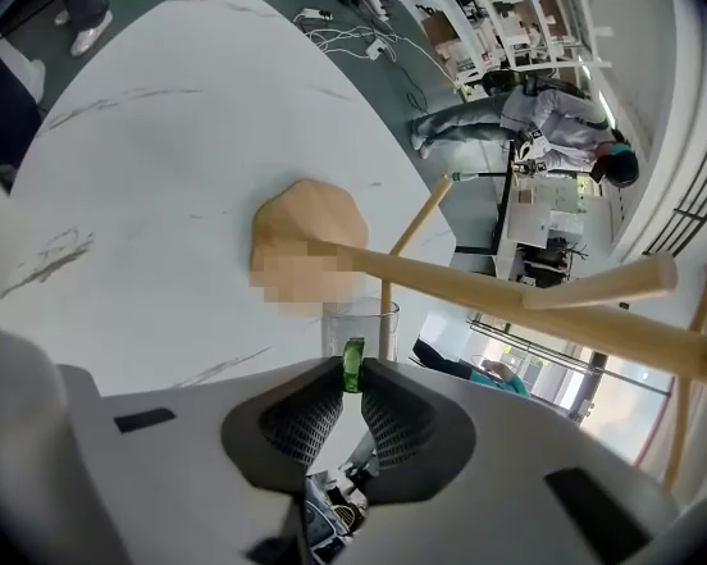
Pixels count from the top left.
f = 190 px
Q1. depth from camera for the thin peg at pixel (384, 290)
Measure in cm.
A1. About 14.8 cm

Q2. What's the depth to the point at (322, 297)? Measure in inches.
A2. About 10.0 in

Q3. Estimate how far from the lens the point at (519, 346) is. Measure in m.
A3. About 2.711 m

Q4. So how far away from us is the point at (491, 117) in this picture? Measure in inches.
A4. About 33.3 in

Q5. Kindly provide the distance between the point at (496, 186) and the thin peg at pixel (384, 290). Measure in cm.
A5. About 397.6 cm

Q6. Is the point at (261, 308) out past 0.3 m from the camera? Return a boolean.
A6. False

